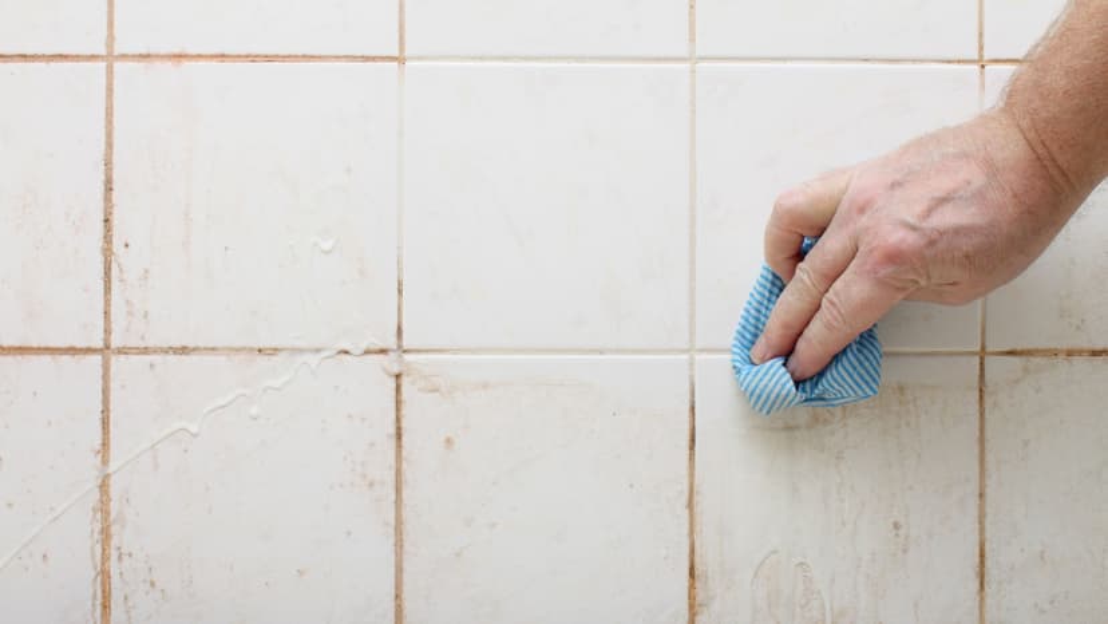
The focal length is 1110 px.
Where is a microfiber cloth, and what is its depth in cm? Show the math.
Location: (774, 372)
Edge pixels: (737, 328), (873, 395)
Apparent size = √((873 - 737)² + (395 - 328)²) = 152 px
Real size ≈ 7.6 cm
Depth = focal length · real size / apparent size = 1110 · 7.6 / 152 = 55.5 cm
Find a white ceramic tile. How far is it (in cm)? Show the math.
Location: (546, 206)
Edge pixels: (404, 225), (685, 188)
Apparent size = √((685 - 404)² + (225 - 188)²) = 283 px
Real size ≈ 15.1 cm
Depth = focal length · real size / apparent size = 1110 · 15.1 / 283 = 59.2 cm
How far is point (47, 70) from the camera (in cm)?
58.6
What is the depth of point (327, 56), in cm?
58.6
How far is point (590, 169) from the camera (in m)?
0.588
